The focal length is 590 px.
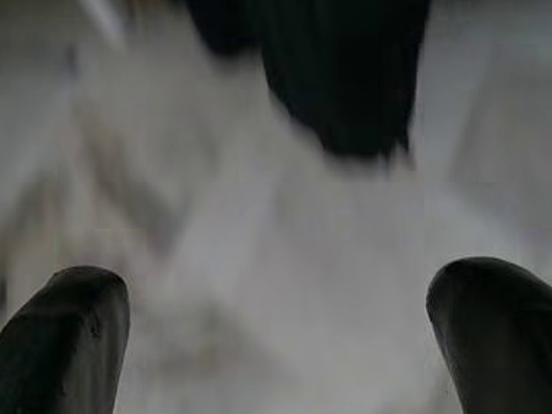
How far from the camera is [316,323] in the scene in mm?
750

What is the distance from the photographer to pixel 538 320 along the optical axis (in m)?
0.075

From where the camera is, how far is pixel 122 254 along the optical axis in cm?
85.2

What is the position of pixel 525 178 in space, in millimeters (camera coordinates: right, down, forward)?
(326, -36, 789)

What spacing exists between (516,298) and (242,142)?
807 mm

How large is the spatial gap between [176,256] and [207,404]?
212 mm

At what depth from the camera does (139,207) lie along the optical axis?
87.7 centimetres

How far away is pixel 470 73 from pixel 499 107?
6.7cm

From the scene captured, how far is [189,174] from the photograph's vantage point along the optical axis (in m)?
0.878

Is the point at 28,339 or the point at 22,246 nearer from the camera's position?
the point at 28,339

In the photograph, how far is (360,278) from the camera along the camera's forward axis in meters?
0.763

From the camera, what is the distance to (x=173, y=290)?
2.664ft

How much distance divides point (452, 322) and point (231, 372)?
27.02 inches

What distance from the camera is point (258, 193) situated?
83.9 cm

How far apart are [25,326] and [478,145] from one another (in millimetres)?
810

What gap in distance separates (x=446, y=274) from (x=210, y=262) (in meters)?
0.725

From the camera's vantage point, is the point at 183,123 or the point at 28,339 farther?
the point at 183,123

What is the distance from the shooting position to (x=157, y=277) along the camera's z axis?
826 mm

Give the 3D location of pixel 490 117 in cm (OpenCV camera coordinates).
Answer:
(29.2, -12.0, 82.7)

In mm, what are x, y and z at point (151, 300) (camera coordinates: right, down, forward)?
(-175, 132, 814)
